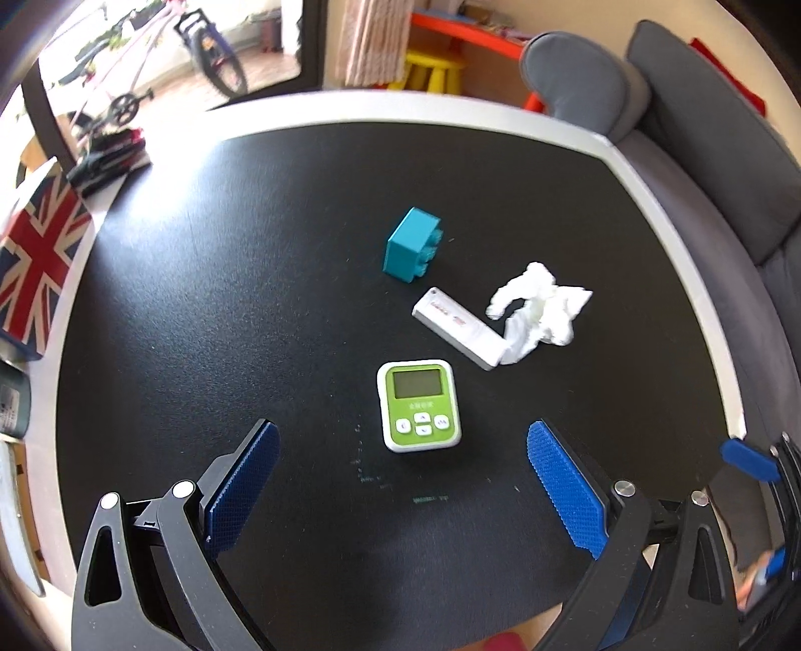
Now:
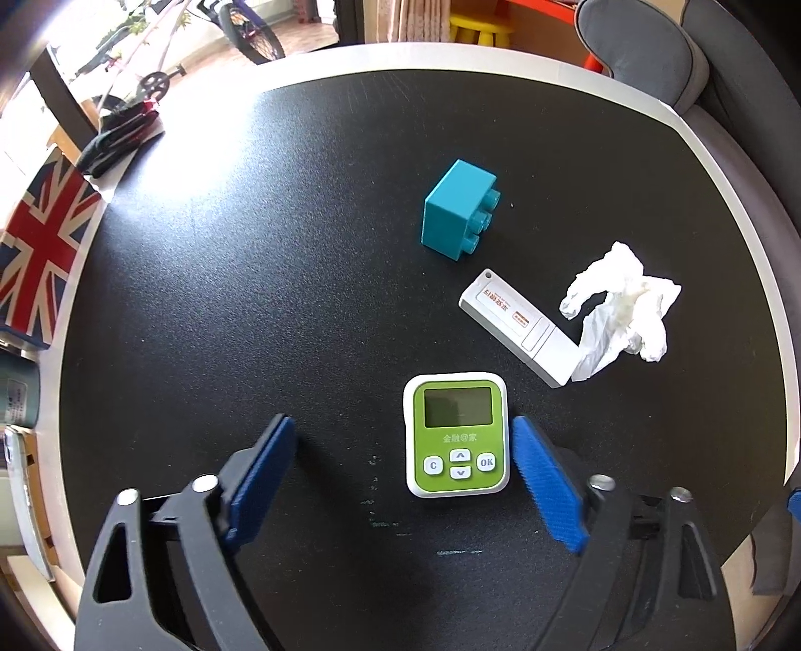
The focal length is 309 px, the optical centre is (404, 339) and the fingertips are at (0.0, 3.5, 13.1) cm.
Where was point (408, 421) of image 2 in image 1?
[382, 395]
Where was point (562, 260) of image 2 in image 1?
[493, 276]
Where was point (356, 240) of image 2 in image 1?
[336, 268]
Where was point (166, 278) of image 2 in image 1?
[168, 296]
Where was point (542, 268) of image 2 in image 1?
[476, 283]
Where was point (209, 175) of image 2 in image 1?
[203, 208]
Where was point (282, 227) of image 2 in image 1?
[275, 256]
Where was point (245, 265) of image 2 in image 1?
[247, 286]
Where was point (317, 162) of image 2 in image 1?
[299, 203]
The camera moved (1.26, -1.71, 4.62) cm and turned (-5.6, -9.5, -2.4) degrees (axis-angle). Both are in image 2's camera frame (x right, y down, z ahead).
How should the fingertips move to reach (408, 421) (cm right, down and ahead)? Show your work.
Same point in image 1: (382, 395)
Lens distortion: small
Without the rotation = (382, 395) rotated by (5.6, 9.5, 2.4) degrees = (432, 364)
Parallax in y = 364 - 421 = -57 px
Pixels from centre = 364 - 339 = 25 px
Depth = (focal length * move down - pixels from centre * move ahead) / parallax = (309 * (-1.71) - 25 * 4.62) / (-57) = (-528.39 - 115.5) / (-57) = -643.89 / (-57) = 11.3 cm
Right of the camera = (x - centre x) * depth / focal length = (408 - 404) * 11.3 / 309 = 0.1 cm
Down from the camera = (y - centre y) * depth / focal length = (421 - 339) * 11.3 / 309 = 3.0 cm
Offset = (right, down, depth) - fingertips = (0.1, 3.0, 11.3) - (0.0, 3.5, 13.1) = (0.1, -0.5, -1.8) cm
Would the fingertips close on that exact spot? yes
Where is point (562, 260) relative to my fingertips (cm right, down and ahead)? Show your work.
Same point in image 1: (493, 276)
Lens distortion: too large to triangulate
Depth: about 13.8 cm
Right of the camera: about 8.0 cm
Down from the camera: about -4.0 cm
Offset = (right, down, depth) - fingertips = (8.0, -4.0, 13.8) - (0.0, 3.5, 13.1) = (8.0, -7.5, 0.7) cm
Would the fingertips close on that exact spot? no
